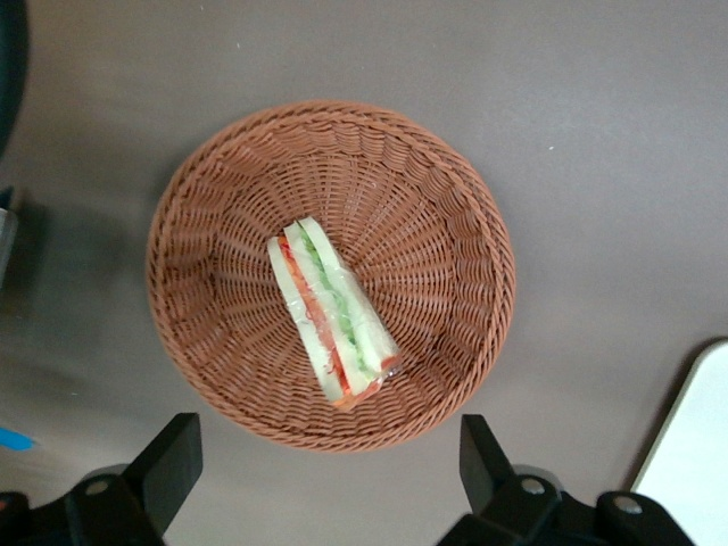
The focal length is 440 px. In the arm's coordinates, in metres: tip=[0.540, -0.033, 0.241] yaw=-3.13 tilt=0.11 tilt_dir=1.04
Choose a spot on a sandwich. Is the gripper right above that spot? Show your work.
Sandwich: pixel (329, 314)
Where the gripper would land: (363, 285)
Offset right in the picture ~ -0.022 m
Offset up in the picture ~ -0.012 m
Picture right, in the arm's axes = (cos(yaw), sin(yaw)) = (cos(-3.13), sin(-3.13)) = (-1.000, -0.012)
Picture up, in the arm's axes = (-sin(yaw), cos(yaw)) = (0.012, -1.000)
Move = offset right * picture right + offset up * picture up = -0.022 * (-1.000, -0.012) + (-0.012) * (0.012, -1.000) = (0.022, 0.012) m
Target = tip + move = (0.540, -0.033) + (0.022, 0.012) = (0.562, -0.021) m
Distance to move = sqrt(0.022**2 + 0.012**2) = 0.025 m
Lined up (within 0.02 m)? 0.025 >= 0.02, so no
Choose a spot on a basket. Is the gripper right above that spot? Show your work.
Basket: pixel (215, 204)
Where the gripper would land: (363, 285)
Offset right in the picture ~ -0.123 m
Offset up in the picture ~ 0.060 m
Picture right, in the arm's axes = (cos(yaw), sin(yaw)) = (cos(-3.13), sin(-3.13)) = (-1.000, -0.012)
Picture up, in the arm's axes = (-sin(yaw), cos(yaw)) = (0.012, -1.000)
Move = offset right * picture right + offset up * picture up = -0.123 * (-1.000, -0.012) + 0.060 * (0.012, -1.000) = (0.124, -0.059) m
Target = tip + move = (0.540, -0.033) + (0.124, -0.059) = (0.664, -0.092) m
Distance to move = sqrt(0.124**2 + (-0.059)**2) = 0.137 m
Lined up (within 0.02 m)? 0.137 >= 0.02, so no
